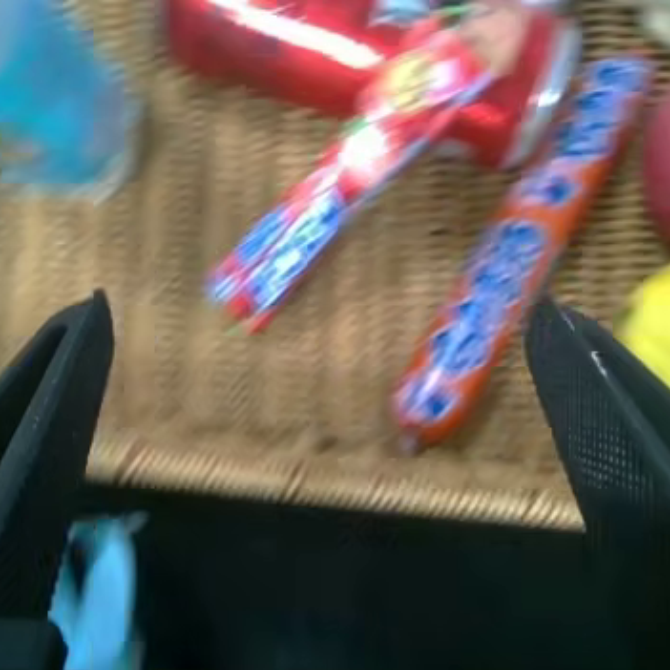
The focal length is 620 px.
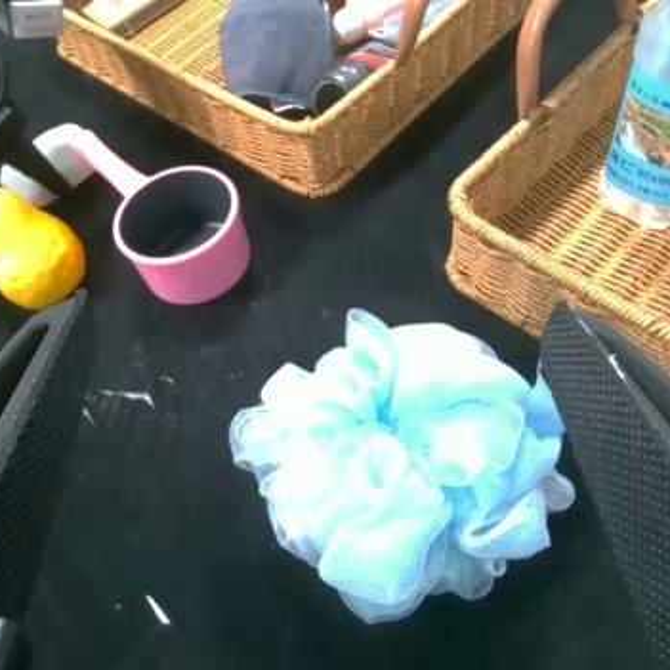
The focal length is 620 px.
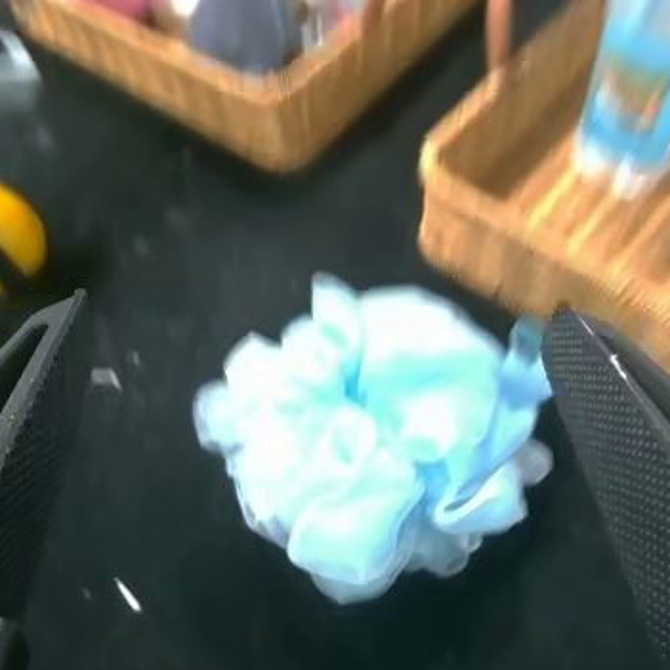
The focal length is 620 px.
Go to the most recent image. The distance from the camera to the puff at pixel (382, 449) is 24.7 centimetres.
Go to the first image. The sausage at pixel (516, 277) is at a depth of 22.9 centimetres.
